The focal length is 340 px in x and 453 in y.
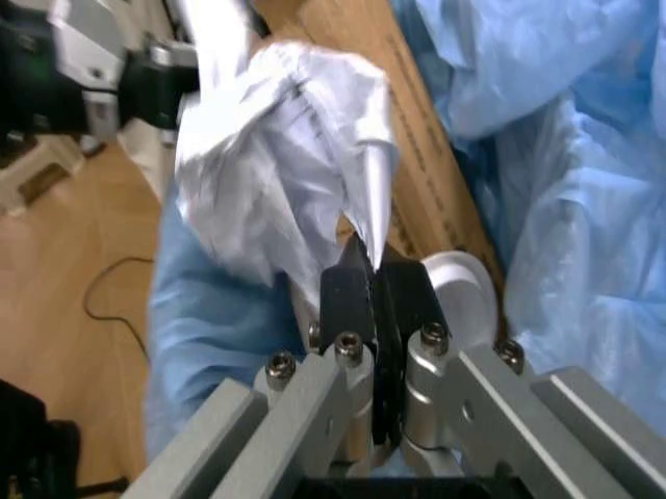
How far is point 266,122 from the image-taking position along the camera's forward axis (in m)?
0.144

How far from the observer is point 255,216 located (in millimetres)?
156

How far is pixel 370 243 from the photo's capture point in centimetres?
12.9

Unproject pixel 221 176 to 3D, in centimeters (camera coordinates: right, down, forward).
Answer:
(-4.9, -2.5, 15.0)

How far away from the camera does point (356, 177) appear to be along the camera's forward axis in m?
0.138

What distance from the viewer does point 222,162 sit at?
0.482 ft

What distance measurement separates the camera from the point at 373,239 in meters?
0.129

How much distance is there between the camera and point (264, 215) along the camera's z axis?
0.508ft

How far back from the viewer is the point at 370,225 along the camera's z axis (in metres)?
0.132

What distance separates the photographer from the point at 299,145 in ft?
0.468
